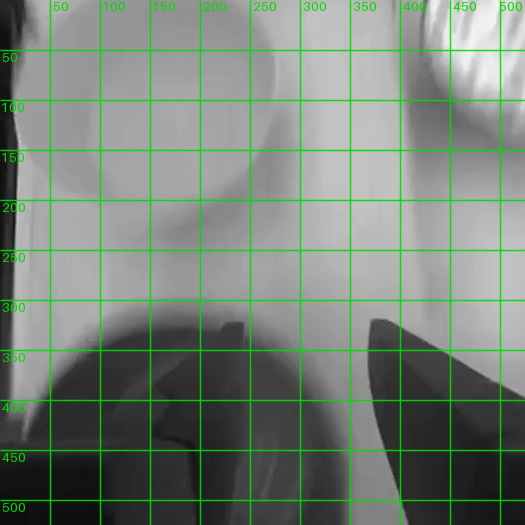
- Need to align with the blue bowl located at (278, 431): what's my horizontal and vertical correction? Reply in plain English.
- 0.5 cm left and 8.8 cm down in the gripper's own frame.
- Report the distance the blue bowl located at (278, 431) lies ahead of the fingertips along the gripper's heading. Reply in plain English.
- Around 7.3 cm forward.
